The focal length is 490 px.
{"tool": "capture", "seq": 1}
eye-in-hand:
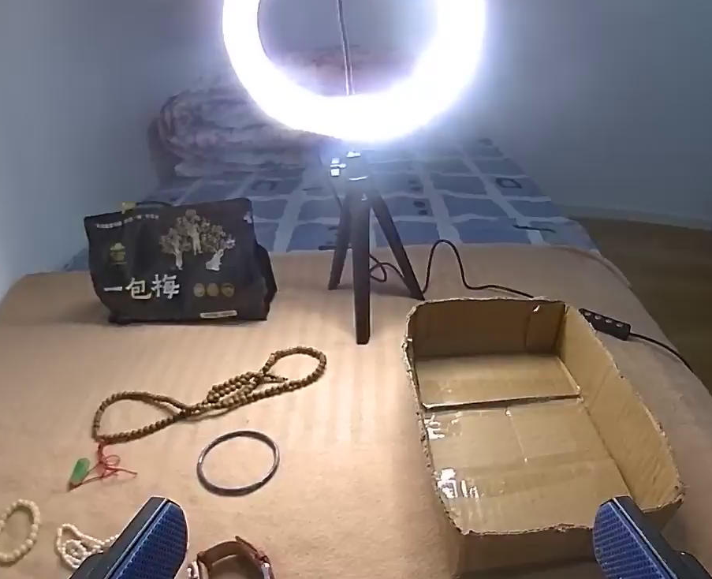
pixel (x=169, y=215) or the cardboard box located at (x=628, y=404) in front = cardboard box located at (x=628, y=404)
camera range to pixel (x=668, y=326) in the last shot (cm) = 110.0
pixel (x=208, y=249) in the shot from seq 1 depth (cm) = 55.3
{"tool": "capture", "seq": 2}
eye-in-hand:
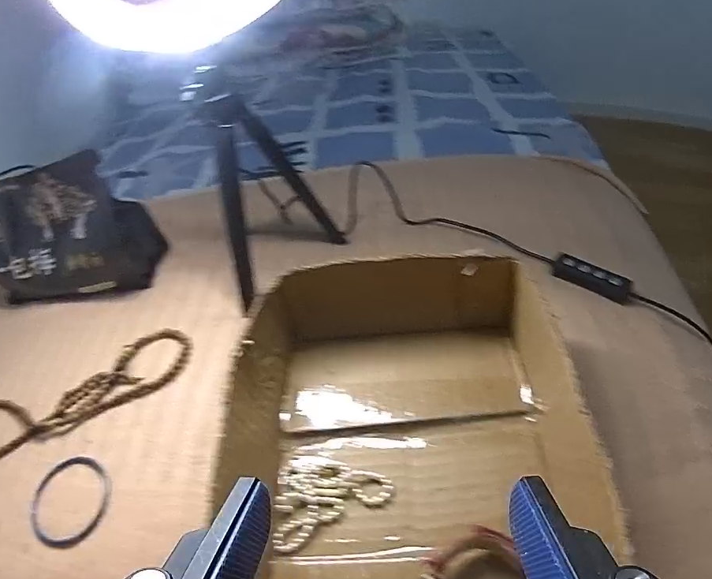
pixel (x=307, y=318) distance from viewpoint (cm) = 33.4
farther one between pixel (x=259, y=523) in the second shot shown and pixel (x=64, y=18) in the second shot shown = pixel (x=64, y=18) in the second shot shown
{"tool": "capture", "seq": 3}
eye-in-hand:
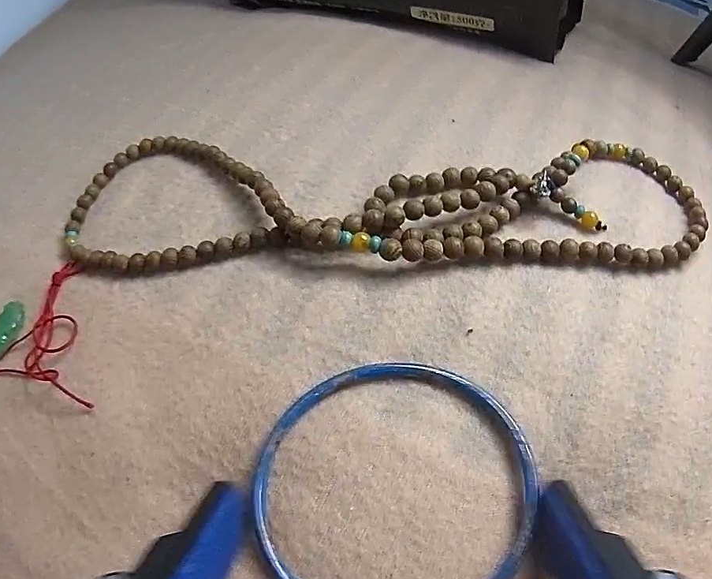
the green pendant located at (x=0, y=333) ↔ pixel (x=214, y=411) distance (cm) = 10.3
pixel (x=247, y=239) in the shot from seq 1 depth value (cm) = 54.3
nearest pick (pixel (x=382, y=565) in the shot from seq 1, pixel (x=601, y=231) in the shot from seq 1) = pixel (x=382, y=565) in the shot from seq 1
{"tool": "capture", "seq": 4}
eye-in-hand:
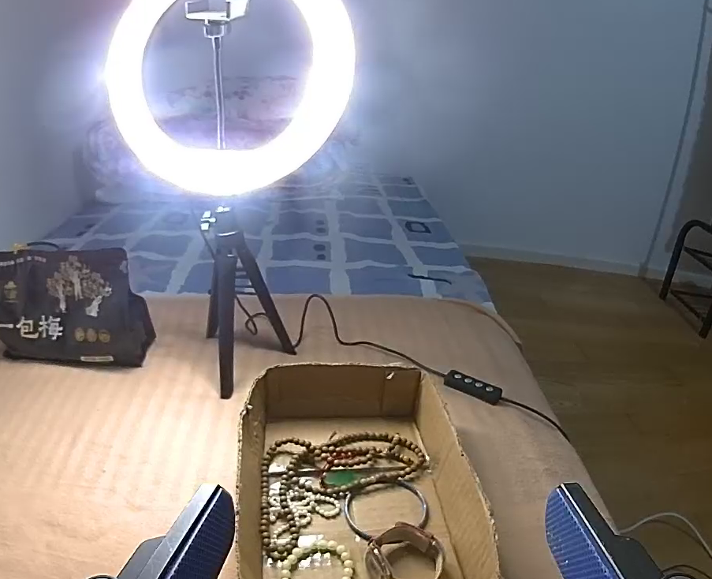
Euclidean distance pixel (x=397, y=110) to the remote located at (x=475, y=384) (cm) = 135.7
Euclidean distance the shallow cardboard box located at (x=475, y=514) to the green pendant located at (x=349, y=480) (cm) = 12.4
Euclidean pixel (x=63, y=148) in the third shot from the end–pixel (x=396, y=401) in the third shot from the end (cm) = 100.7
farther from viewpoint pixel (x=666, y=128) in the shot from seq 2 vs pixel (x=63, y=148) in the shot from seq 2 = pixel (x=666, y=128) in the shot from seq 2
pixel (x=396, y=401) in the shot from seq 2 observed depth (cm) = 29.5
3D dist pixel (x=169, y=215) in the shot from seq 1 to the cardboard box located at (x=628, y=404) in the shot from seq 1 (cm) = 51.6
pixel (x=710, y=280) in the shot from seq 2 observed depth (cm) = 81.2
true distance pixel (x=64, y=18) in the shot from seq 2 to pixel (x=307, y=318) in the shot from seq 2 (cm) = 32.9
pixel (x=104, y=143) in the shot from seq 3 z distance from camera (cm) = 21.0
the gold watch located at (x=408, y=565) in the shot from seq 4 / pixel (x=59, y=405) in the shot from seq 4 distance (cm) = 41.8
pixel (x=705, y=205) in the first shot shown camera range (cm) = 170.9
